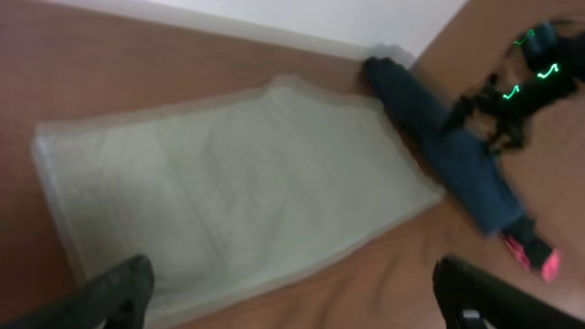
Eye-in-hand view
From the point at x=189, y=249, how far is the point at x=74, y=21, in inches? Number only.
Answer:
14.2
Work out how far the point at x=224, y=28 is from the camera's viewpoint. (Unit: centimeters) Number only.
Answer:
56.7
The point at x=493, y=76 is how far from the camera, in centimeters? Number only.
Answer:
55.5
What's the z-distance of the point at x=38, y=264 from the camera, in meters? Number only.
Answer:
0.239
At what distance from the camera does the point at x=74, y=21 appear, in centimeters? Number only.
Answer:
40.3
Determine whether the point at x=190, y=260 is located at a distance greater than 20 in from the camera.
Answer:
no
